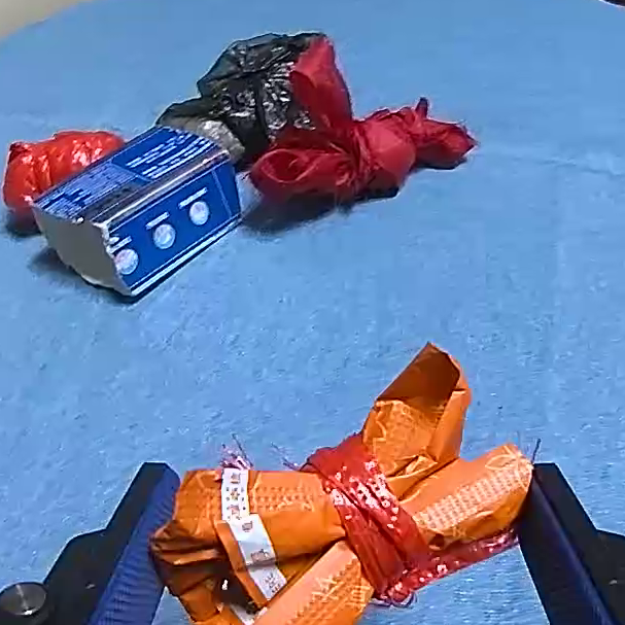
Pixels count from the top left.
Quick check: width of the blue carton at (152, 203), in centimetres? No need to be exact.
10

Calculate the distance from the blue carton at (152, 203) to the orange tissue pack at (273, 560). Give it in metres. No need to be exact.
0.23

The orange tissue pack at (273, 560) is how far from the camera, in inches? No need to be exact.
4

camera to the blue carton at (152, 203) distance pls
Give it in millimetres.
287

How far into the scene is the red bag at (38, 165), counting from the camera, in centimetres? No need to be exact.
32

